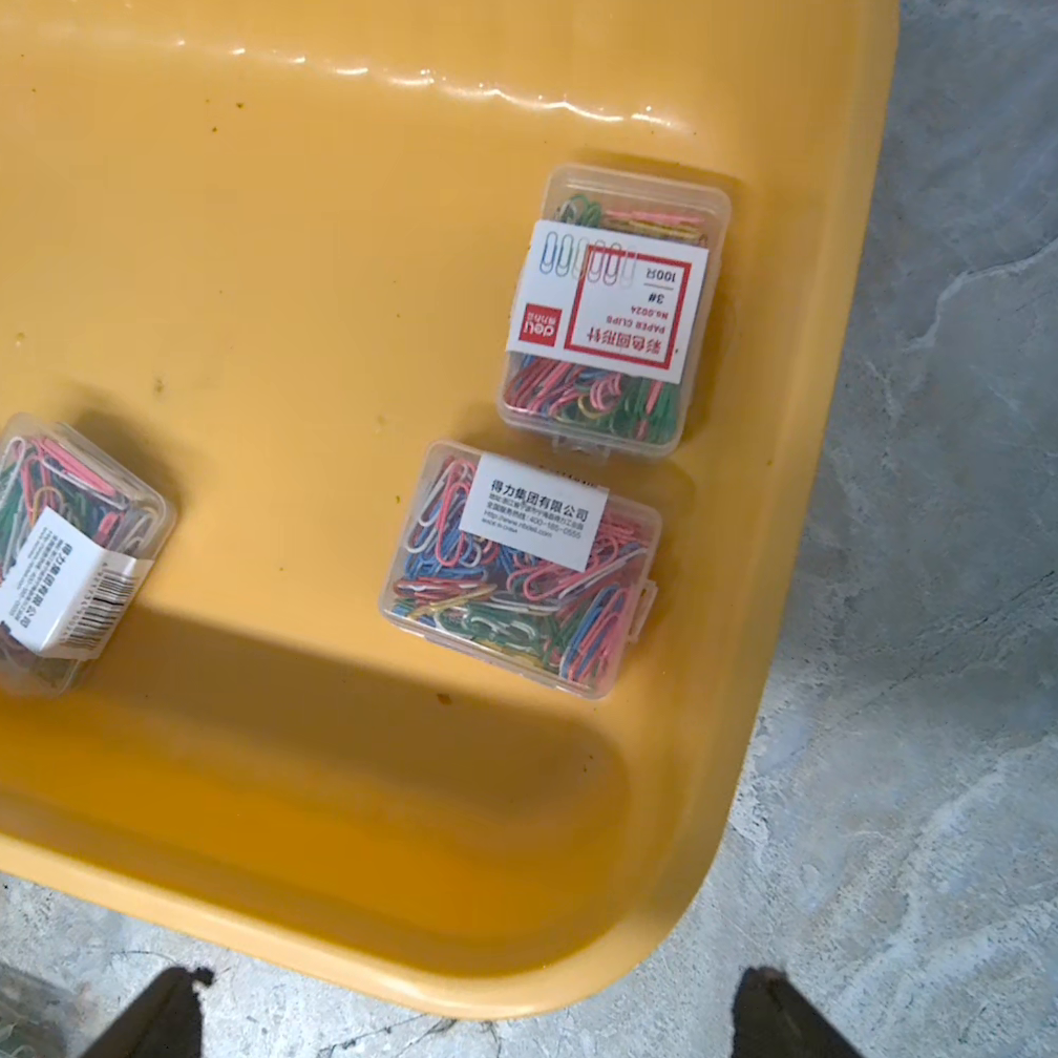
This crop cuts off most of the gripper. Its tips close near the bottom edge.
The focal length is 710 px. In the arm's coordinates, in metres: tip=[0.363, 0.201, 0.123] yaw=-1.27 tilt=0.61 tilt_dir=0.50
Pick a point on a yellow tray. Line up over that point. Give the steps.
Yellow tray: pixel (155, 216)
Going straight down, the gripper lands at: (507, 864)
Error right in the image ≈ -0.119 m
Error up in the image ≈ 0.192 m
Image right, in the arm's axes = (cos(yaw), sin(yaw)) = (cos(-1.27), sin(-1.27)) = (0.296, -0.955)
Image up, in the arm's axes = (-sin(yaw), cos(yaw)) = (0.955, 0.296)
Move = error right × image right + error up × image up = -0.119 × (0.296, -0.955) + 0.192 × (0.955, 0.296) = (0.148, 0.170) m
Goal = tip + move = (0.363, 0.201) + (0.148, 0.170) = (0.511, 0.371) m
Distance to move = √(0.148² + 0.170²) = 0.225 m
Lined up already (within 0.02 m)? 0.225 ≥ 0.02, so no
